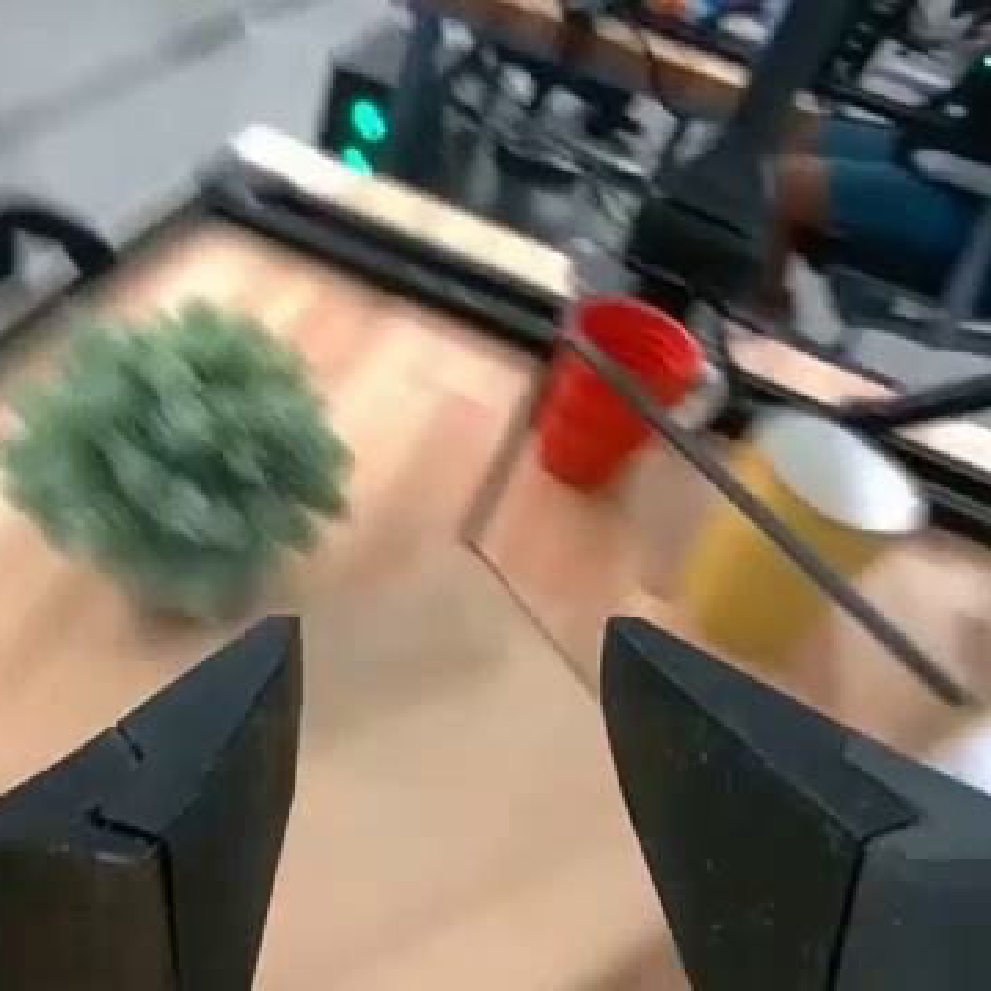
(1) Which sideways nudge to the spiky green potted plant is the risky one with the yellow mug nearby, left or right from the camera's view?
Solution: Right.
(2) To line the yellow mug up horizontally with the spiky green potted plant in the image, which way should it not slide, right or left?
Solution: Right.
